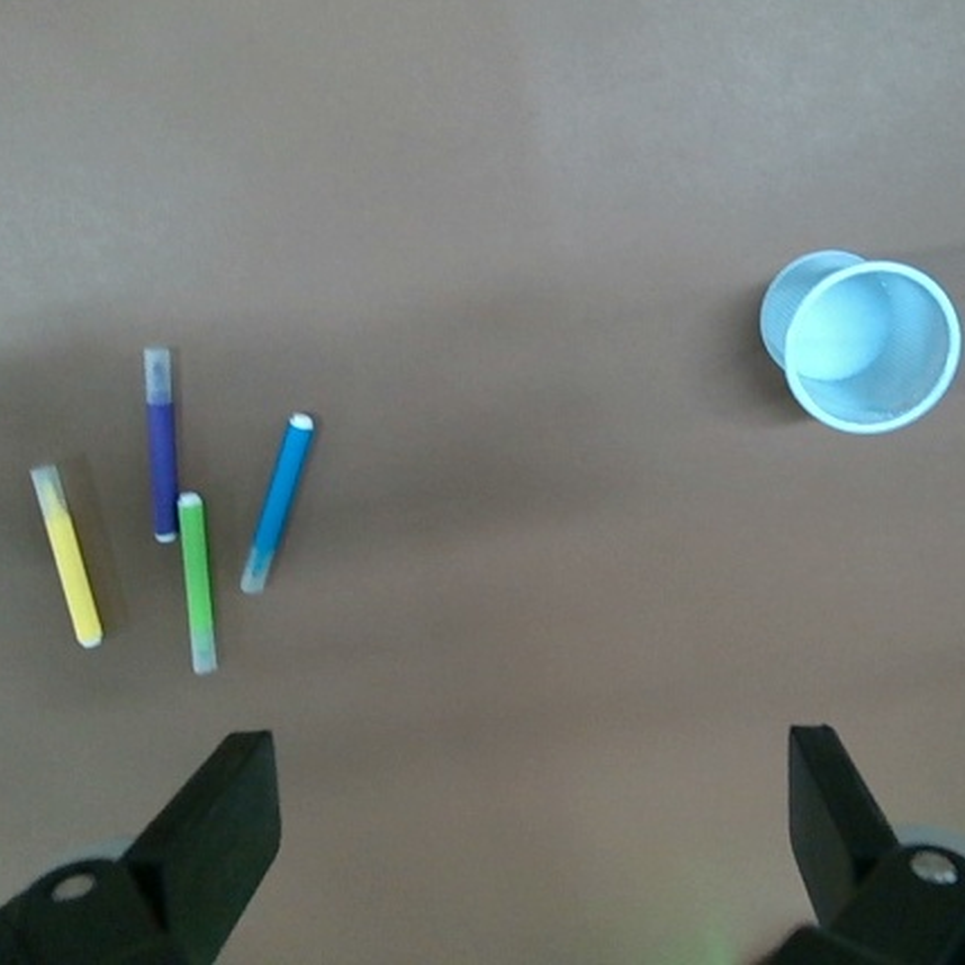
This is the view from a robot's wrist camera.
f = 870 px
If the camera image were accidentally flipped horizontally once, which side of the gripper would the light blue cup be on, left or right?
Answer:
Left.
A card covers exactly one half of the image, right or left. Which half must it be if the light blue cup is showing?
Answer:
Left.
